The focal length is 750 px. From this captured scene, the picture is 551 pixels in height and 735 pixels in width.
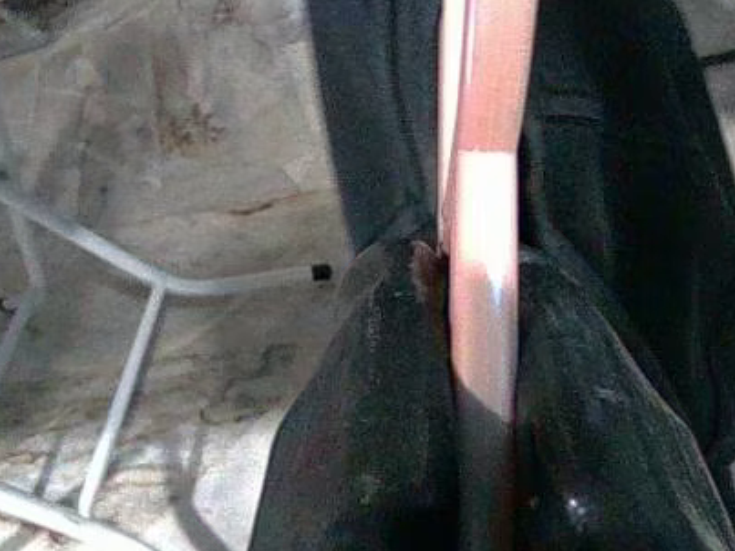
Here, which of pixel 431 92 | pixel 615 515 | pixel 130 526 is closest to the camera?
pixel 615 515

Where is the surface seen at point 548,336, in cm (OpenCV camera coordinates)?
(1.7, 0.6, 6.9)

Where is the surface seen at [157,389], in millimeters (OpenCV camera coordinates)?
(-295, 160, 1062)

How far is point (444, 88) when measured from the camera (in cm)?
9.3

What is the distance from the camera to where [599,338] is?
7.0 cm

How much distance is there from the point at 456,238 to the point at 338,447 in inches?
0.92

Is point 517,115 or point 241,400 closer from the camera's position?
point 517,115

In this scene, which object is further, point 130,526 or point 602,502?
point 130,526

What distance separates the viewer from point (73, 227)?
92.6 centimetres

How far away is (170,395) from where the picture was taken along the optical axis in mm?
1049

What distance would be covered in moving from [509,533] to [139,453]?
1011mm

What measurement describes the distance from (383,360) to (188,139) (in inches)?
57.39

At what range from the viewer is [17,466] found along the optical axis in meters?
1.044

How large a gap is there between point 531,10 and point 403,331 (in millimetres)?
34

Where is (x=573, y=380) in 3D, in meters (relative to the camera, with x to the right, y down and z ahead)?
(0.018, 0.009, 0.064)

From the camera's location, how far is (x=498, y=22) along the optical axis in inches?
2.77

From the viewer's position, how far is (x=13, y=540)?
0.973m

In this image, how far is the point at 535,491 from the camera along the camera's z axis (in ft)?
0.203

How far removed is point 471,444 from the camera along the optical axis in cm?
6.8

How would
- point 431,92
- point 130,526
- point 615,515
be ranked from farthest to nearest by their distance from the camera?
point 130,526, point 431,92, point 615,515

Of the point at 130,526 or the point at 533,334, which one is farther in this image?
the point at 130,526
